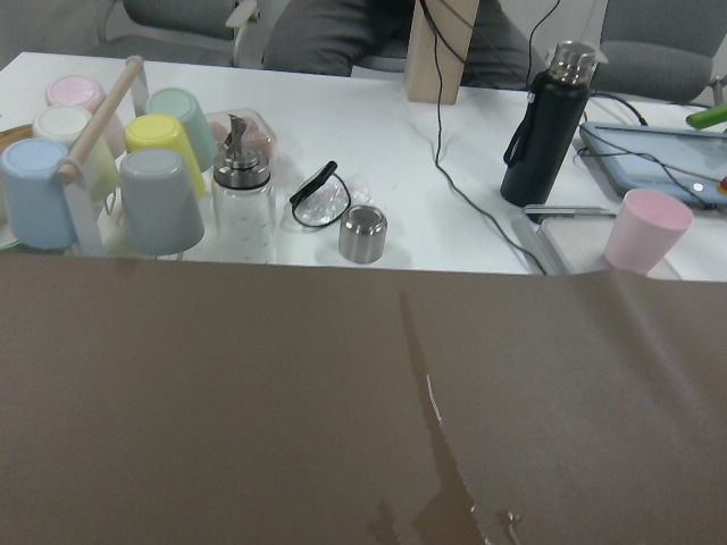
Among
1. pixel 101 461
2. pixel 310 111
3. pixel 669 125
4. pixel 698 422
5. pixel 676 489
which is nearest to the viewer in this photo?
pixel 101 461

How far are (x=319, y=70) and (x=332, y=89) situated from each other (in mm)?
107

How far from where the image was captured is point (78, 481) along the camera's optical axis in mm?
321

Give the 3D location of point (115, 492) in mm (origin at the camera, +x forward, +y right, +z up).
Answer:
(319, -151, -131)

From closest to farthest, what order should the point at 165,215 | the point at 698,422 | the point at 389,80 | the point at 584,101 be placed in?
1. the point at 698,422
2. the point at 165,215
3. the point at 584,101
4. the point at 389,80

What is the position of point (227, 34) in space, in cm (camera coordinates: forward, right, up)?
(182.7, -47.2, 83.5)

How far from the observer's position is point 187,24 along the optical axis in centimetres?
183.6

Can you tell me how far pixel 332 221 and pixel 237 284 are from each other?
0.263 m

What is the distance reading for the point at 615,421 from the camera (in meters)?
0.397

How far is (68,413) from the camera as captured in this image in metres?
0.353

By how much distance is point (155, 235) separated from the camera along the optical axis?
495 mm

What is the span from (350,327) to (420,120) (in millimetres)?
618

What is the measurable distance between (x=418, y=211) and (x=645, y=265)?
29.4 centimetres

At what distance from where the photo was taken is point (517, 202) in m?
0.777

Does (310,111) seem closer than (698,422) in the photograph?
No

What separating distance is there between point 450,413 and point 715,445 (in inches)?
7.87

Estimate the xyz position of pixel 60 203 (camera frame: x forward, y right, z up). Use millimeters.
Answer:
(468, -269, 64)

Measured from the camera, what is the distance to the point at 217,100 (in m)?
0.922

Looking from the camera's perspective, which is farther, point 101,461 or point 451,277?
point 451,277

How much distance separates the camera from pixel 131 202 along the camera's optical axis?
47.5 centimetres

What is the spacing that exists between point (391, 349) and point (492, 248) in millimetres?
330

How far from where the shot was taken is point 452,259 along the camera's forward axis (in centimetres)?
67.5

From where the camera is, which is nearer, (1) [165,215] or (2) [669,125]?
(1) [165,215]
